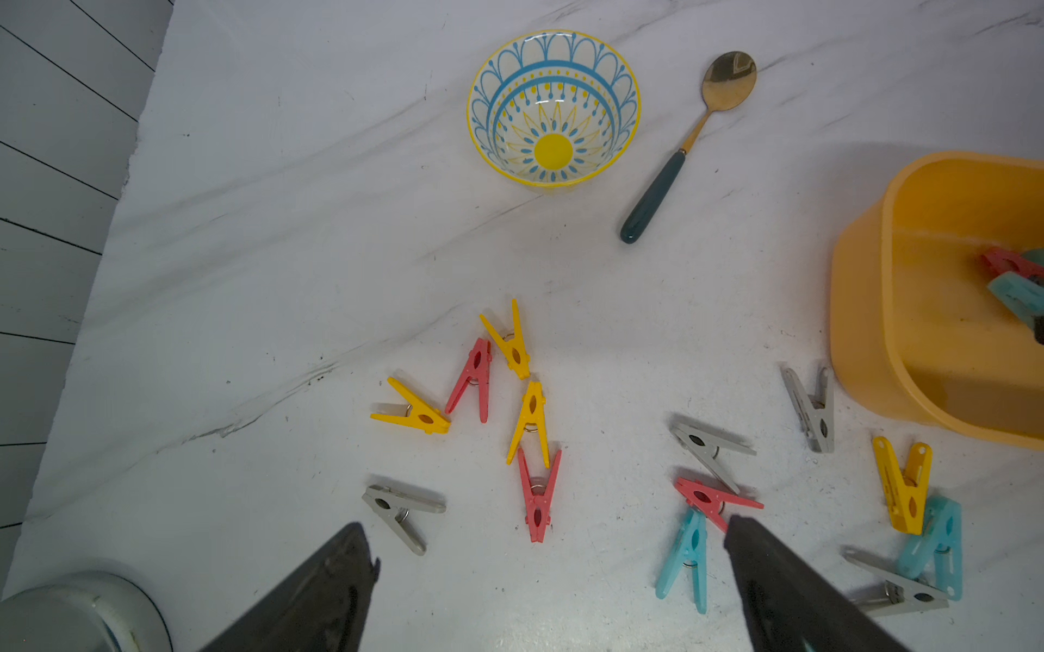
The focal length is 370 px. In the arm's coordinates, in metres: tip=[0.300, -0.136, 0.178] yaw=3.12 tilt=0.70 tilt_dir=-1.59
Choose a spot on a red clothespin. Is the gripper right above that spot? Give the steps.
Red clothespin: pixel (476, 370)
Where the gripper would land: (536, 460)
Error right in the picture ≈ -0.042 m
Error up in the picture ≈ 0.058 m
Picture right, in the arm's axes = (cos(yaw), sin(yaw)) = (cos(3.12), sin(3.12)) = (-1.000, 0.022)
Picture up, in the arm's axes = (-sin(yaw), cos(yaw)) = (-0.022, -1.000)
Move = error right × picture right + error up × picture up = -0.042 × (-1.000, 0.022) + 0.058 × (-0.022, -1.000) = (0.041, -0.059) m
New position = tip + move = (0.300, -0.136) + (0.041, -0.059) = (0.341, -0.195) m
Distance to move = √(0.041² + (-0.059)²) = 0.072 m
Lined up (within 0.02 m)? 0.072 ≥ 0.02, so no
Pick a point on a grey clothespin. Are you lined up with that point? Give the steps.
Grey clothespin: pixel (393, 506)
Where the gripper would land: (536, 460)
Error right in the picture ≈ -0.095 m
Error up in the picture ≈ -0.027 m
Picture right, in the arm's axes = (cos(yaw), sin(yaw)) = (cos(3.12), sin(3.12)) = (-1.000, 0.022)
Picture up, in the arm's axes = (-sin(yaw), cos(yaw)) = (-0.022, -1.000)
Move = error right × picture right + error up × picture up = -0.095 × (-1.000, 0.022) + (-0.027) × (-0.022, -1.000) = (0.096, 0.025) m
New position = tip + move = (0.300, -0.136) + (0.096, 0.025) = (0.396, -0.111) m
Distance to move = √(0.096² + 0.025²) = 0.099 m
Lined up (within 0.02 m)? 0.099 ≥ 0.02, so no
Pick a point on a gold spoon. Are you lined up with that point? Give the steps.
Gold spoon: pixel (730, 77)
Where the gripper would land: (536, 460)
Error right in the picture ≈ 0.157 m
Error up in the picture ≈ 0.279 m
Picture right, in the arm's axes = (cos(yaw), sin(yaw)) = (cos(3.12), sin(3.12)) = (-1.000, 0.022)
Picture up, in the arm's axes = (-sin(yaw), cos(yaw)) = (-0.022, -1.000)
Move = error right × picture right + error up × picture up = 0.157 × (-1.000, 0.022) + 0.279 × (-0.022, -1.000) = (-0.163, -0.276) m
New position = tip + move = (0.300, -0.136) + (-0.163, -0.276) = (0.137, -0.412) m
Distance to move = √((-0.163)² + (-0.276)²) = 0.321 m
Lined up (within 0.02 m)? 0.321 ≥ 0.02, so no
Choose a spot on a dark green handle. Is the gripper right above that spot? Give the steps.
Dark green handle: pixel (654, 195)
Where the gripper would land: (536, 460)
Error right in the picture ≈ 0.090 m
Error up in the picture ≈ 0.183 m
Picture right, in the arm's axes = (cos(yaw), sin(yaw)) = (cos(3.12), sin(3.12)) = (-1.000, 0.022)
Picture up, in the arm's axes = (-sin(yaw), cos(yaw)) = (-0.022, -1.000)
Move = error right × picture right + error up × picture up = 0.090 × (-1.000, 0.022) + 0.183 × (-0.022, -1.000) = (-0.094, -0.181) m
New position = tip + move = (0.300, -0.136) + (-0.094, -0.181) = (0.206, -0.317) m
Distance to move = √((-0.094)² + (-0.181)²) = 0.204 m
Lined up (within 0.02 m)? 0.204 ≥ 0.02, so no
